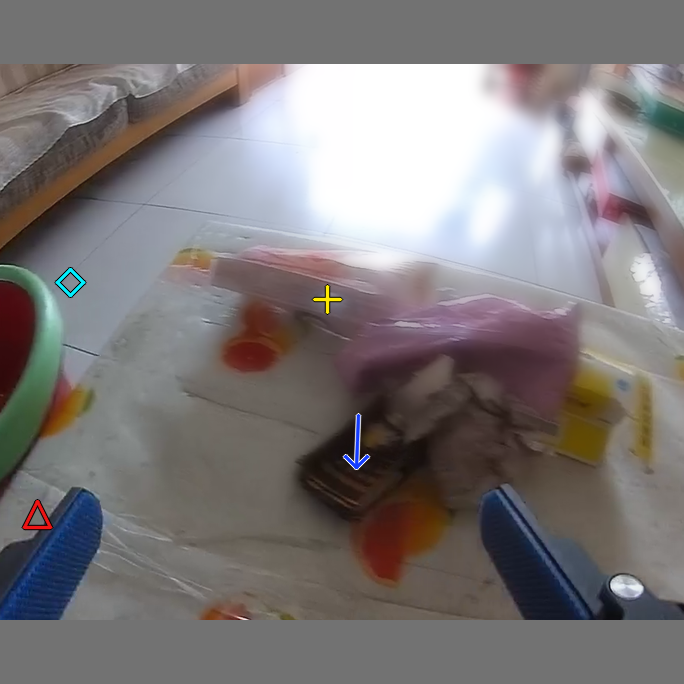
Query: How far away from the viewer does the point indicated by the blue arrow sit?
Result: I'd say 0.254 m.
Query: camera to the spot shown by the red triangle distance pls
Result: Around 0.221 m.
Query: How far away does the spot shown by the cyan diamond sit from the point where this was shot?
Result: Approximately 1.035 m.
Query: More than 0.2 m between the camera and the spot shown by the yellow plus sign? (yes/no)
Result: Yes.
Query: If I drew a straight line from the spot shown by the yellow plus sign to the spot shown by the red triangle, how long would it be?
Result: It's about 0.231 m.
